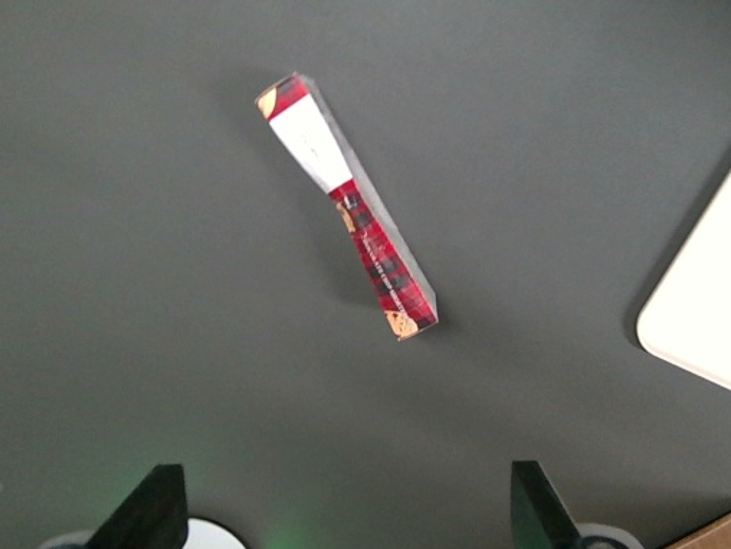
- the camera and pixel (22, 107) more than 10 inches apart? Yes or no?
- yes
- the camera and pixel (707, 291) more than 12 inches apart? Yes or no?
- yes
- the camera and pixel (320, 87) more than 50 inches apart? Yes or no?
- no
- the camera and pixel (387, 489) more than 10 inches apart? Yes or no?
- yes
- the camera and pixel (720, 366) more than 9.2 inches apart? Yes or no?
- yes
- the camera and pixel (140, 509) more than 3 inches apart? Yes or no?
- yes
